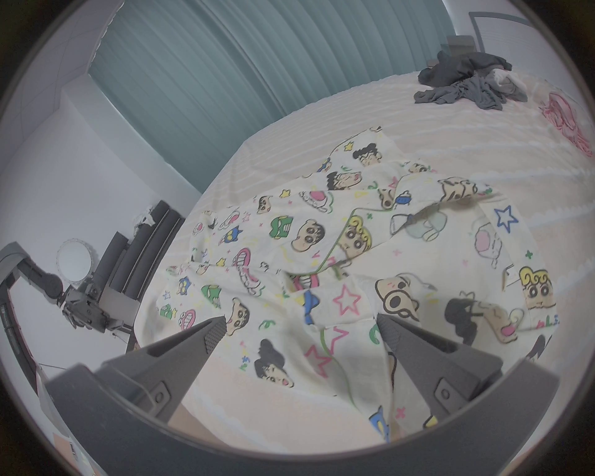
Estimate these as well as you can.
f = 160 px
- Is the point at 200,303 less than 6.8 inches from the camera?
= no
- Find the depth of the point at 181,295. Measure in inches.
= 10.4
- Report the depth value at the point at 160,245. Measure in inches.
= 62.0
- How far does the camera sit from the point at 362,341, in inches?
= 3.9
